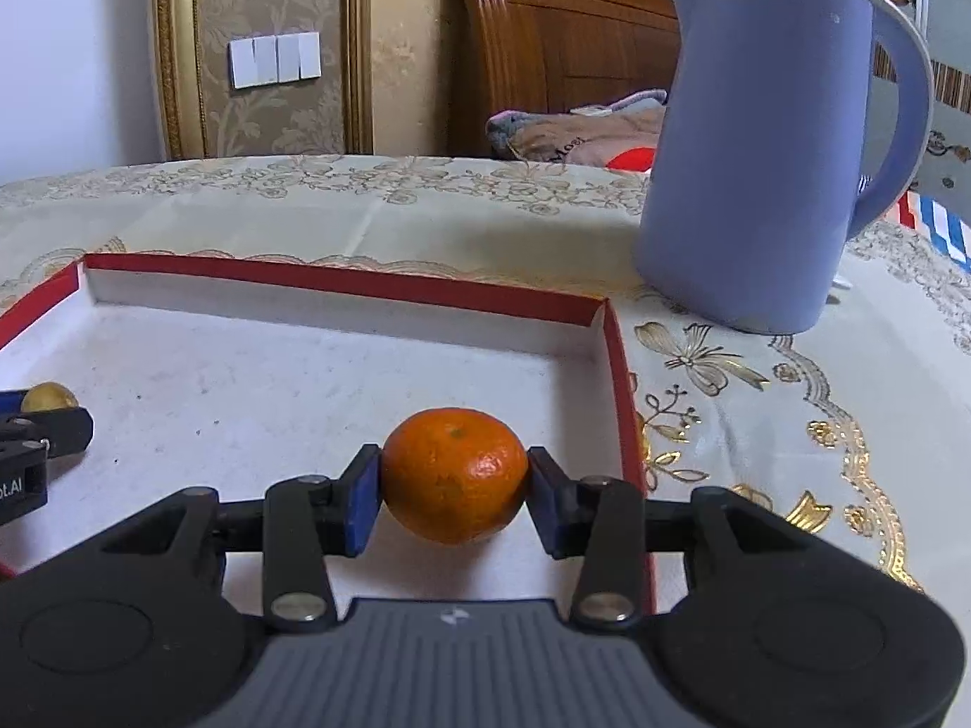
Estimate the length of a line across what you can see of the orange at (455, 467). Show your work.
Actual size ≈ 3.5 cm
Edges: (455, 408), (455, 545)
Size in the image = 545 − 408 = 137 px
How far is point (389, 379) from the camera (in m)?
0.236
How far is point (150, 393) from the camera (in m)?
0.221
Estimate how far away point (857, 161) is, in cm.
24.2
